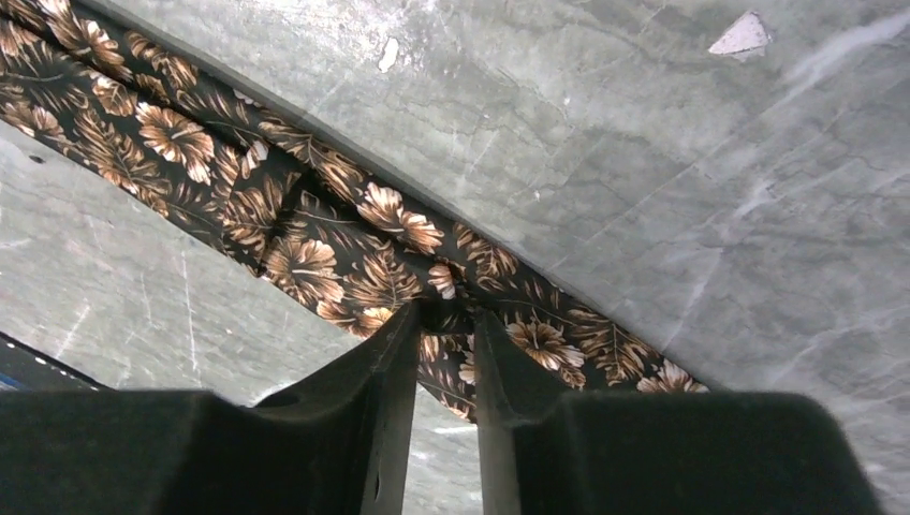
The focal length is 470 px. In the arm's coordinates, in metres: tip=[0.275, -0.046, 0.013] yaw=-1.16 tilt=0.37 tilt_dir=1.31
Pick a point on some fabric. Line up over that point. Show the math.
Fabric: at (112, 99)
Spot straight below the gripper: (445, 313)
Gap right in the image ≈ -0.104 m
Gap up in the image ≈ 0.059 m
Image right, in the arm's axes = (cos(yaw), sin(yaw)) = (cos(-1.16), sin(-1.16)) = (0.399, -0.917)
Image up, in the arm's axes = (-sin(yaw), cos(yaw)) = (0.917, 0.399)
Move = gap right × image right + gap up × image up = -0.104 × (0.399, -0.917) + 0.059 × (0.917, 0.399) = (0.013, 0.119) m
Goal = tip + move = (0.275, -0.046) + (0.013, 0.119) = (0.288, 0.073) m
Distance to move = √(0.013² + 0.119²) = 0.120 m
Lined up already (within 0.02 m)? 0.120 ≥ 0.02, so no
